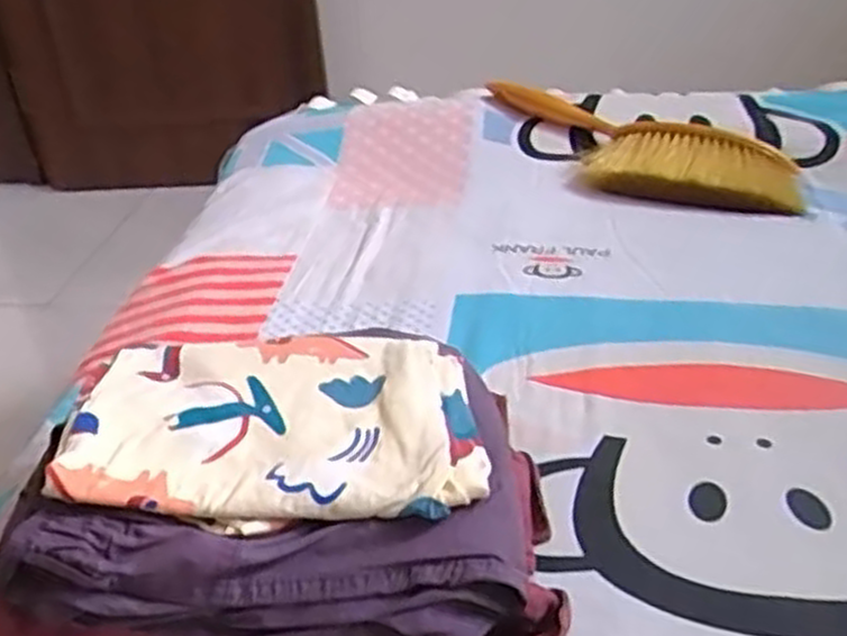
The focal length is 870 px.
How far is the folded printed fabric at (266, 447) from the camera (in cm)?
50.6
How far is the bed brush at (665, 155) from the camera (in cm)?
100.2
